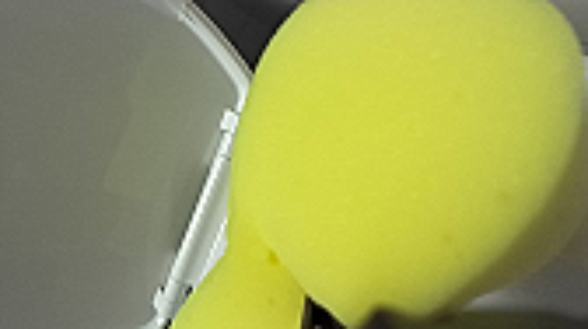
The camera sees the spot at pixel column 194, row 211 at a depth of 29 centimetres.
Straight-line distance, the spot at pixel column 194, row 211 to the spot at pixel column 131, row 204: 6 centimetres.
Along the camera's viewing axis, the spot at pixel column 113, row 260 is 27 centimetres out.
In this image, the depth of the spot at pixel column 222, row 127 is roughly 29 centimetres.
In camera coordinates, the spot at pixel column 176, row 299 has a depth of 30 centimetres.
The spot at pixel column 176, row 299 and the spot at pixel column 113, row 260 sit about 7 centimetres from each other.
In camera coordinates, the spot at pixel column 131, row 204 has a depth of 27 centimetres.
